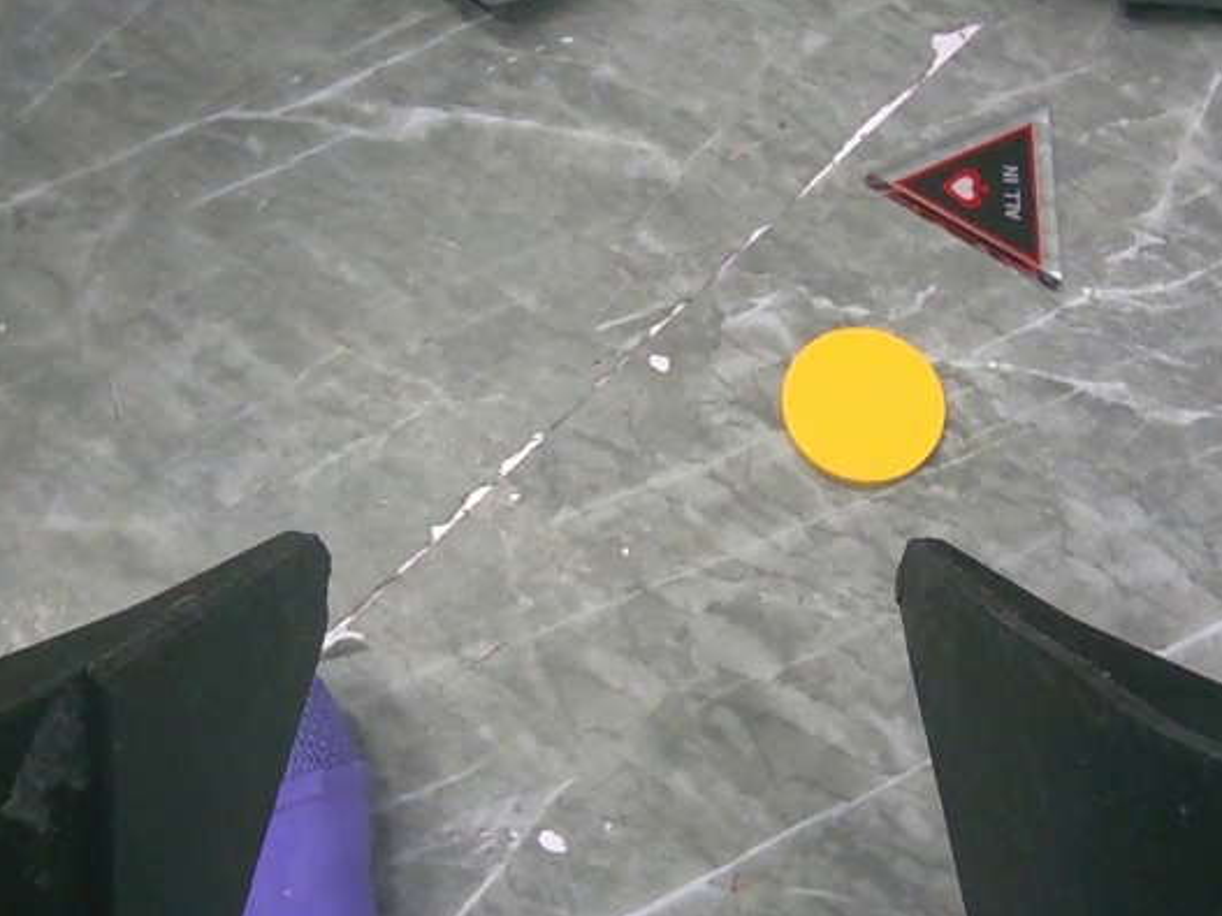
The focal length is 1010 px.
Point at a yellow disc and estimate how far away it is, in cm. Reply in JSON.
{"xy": [863, 404], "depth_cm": 30.8}
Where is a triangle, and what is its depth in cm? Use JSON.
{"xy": [979, 188], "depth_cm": 33.5}
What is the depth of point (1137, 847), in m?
0.077
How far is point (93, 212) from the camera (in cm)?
33.1
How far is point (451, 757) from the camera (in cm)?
27.7
